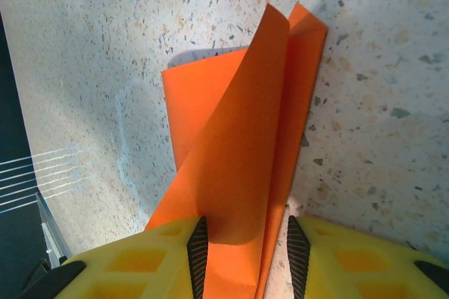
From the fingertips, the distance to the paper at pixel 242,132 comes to 1.4 inches.
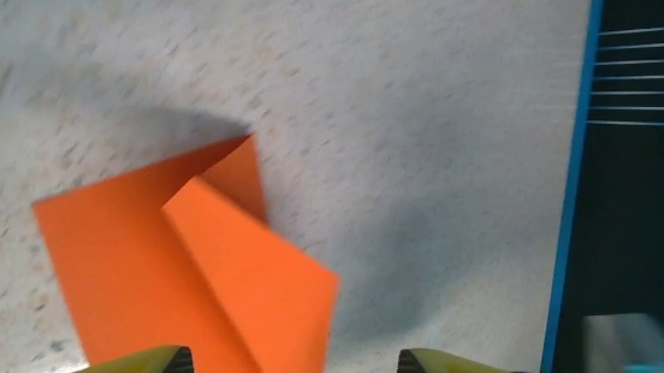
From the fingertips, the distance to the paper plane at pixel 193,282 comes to 4.4 inches.
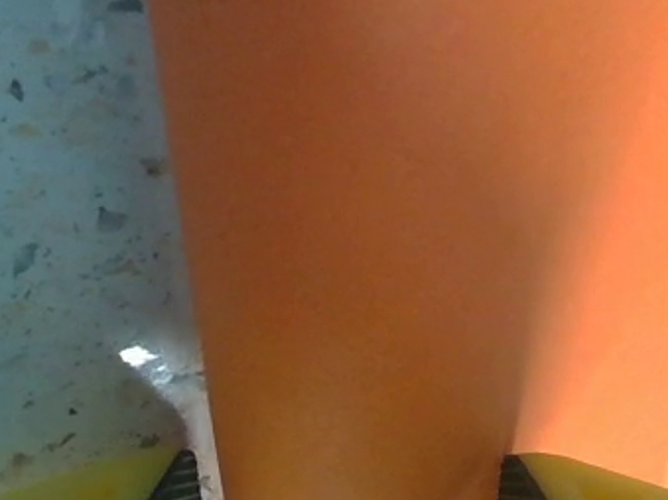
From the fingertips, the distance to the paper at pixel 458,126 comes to 1.8 inches.
